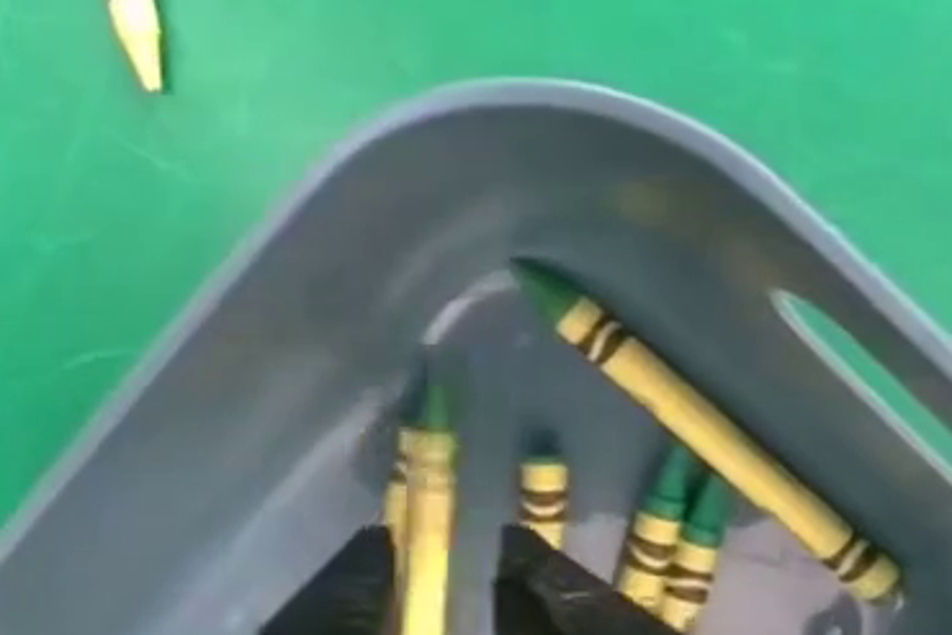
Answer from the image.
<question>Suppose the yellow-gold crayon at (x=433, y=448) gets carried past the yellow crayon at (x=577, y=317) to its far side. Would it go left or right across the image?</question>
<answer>Right.</answer>
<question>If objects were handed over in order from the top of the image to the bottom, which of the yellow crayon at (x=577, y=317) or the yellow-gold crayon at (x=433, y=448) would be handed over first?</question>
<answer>The yellow crayon.</answer>
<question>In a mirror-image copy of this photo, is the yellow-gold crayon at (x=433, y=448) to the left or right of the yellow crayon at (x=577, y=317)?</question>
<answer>Right.</answer>
